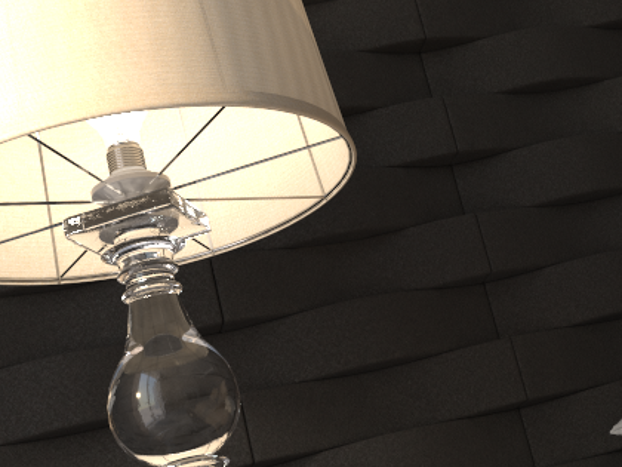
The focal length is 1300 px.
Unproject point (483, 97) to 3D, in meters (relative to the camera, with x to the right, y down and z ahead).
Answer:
(0.27, -0.22, 2.06)

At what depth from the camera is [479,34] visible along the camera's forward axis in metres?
2.11

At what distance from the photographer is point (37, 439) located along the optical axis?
180cm

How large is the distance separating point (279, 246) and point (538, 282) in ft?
1.30

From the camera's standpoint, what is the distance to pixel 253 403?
1.83m

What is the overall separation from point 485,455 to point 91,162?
0.69 m

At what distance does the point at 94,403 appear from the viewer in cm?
180

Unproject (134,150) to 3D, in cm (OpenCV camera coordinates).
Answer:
(-18, -9, 141)

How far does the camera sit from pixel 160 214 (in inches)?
53.0

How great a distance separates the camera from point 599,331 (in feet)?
6.49

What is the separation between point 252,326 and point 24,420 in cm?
32

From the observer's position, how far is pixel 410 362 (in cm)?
192

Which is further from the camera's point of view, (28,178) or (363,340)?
(363,340)

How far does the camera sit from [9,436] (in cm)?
179

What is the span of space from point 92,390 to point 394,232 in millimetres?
486

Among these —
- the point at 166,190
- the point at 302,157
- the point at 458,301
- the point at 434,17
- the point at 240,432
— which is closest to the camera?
the point at 166,190

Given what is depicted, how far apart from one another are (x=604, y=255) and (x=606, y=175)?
0.14 metres

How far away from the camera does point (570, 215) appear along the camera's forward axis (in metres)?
2.04

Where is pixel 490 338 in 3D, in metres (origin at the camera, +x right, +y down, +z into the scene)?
(0.27, 0.16, 1.96)

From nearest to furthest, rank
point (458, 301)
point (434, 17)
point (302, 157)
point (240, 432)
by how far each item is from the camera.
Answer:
point (302, 157), point (240, 432), point (458, 301), point (434, 17)

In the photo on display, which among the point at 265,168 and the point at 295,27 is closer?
the point at 295,27

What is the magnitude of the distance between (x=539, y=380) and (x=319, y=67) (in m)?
0.74

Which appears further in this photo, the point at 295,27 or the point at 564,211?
the point at 564,211
